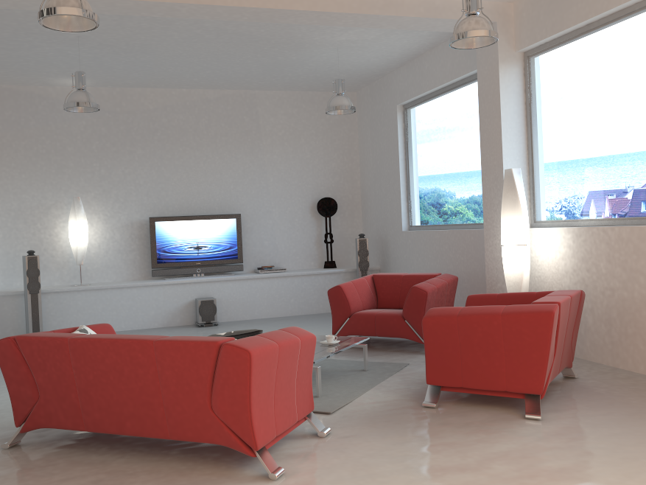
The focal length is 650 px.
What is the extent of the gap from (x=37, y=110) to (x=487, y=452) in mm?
8013

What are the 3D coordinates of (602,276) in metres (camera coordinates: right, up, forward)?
(2.42, -0.29, 5.72)

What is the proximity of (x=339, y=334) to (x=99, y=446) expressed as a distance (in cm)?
334

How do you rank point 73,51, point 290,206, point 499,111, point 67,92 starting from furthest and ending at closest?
point 290,206, point 67,92, point 73,51, point 499,111

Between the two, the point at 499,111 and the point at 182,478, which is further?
the point at 499,111

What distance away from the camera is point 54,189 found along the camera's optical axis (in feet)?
30.4

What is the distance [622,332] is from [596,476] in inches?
99.9

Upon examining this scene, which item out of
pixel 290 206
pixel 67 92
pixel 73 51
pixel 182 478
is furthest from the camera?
pixel 290 206

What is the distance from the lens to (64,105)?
22.7ft

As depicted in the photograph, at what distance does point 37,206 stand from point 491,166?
20.6 feet

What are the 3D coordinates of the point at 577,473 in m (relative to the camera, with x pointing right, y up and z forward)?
(1.29, -1.17, 3.35)

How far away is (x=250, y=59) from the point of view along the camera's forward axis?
8.34 metres

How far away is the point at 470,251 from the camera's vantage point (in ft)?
25.3

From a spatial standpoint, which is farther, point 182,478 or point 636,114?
point 636,114

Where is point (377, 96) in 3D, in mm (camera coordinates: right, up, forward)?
(830, 2220, 9964)

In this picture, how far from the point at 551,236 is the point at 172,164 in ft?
18.9

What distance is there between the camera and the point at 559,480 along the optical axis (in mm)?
3268

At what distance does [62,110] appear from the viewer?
929 cm

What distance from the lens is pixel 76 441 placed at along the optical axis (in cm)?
419

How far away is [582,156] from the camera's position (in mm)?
6055

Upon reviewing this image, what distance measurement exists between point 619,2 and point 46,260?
7.77 metres

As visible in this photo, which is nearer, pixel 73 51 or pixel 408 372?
pixel 408 372

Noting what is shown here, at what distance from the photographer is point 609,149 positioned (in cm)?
573
